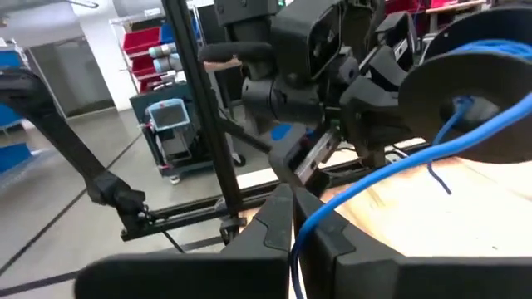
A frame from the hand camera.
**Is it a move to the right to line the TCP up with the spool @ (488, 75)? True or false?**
true

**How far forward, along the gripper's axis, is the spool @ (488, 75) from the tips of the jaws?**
0.008 meters more.

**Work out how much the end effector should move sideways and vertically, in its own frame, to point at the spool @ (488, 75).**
Move the gripper 0.073 meters right and 0.047 meters up.

